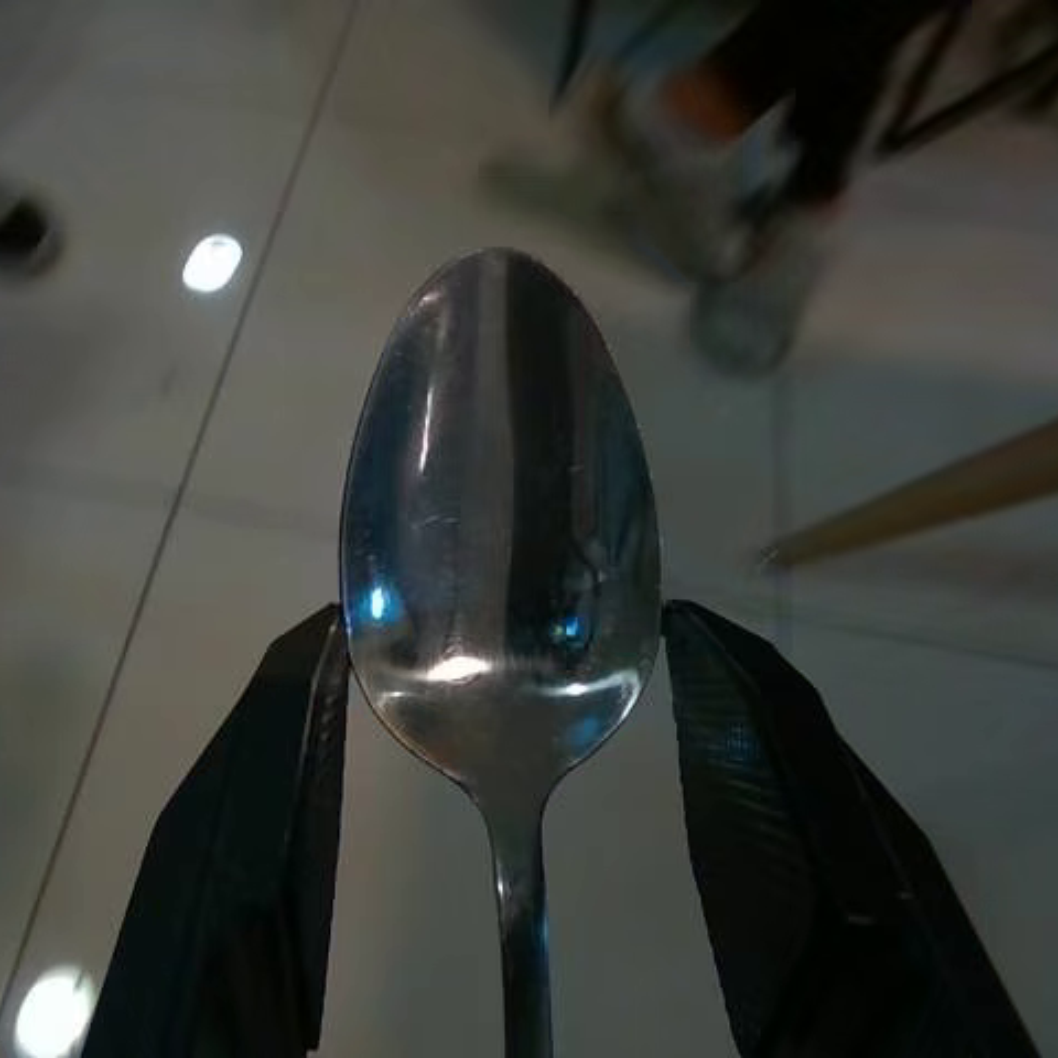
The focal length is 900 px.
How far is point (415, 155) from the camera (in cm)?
96.4
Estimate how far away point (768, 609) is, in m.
0.752
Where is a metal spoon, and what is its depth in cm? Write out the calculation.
Location: (499, 530)
Edges: (353, 660), (655, 647)
Apparent span = √((655 - 353)² + (660 - 647)²) = 302 px
True span ≈ 3.7 cm
Distance from the camera = focal length × true span / apparent span = 900 × 3.7 / 302 = 11.0 cm
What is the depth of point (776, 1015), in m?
0.074
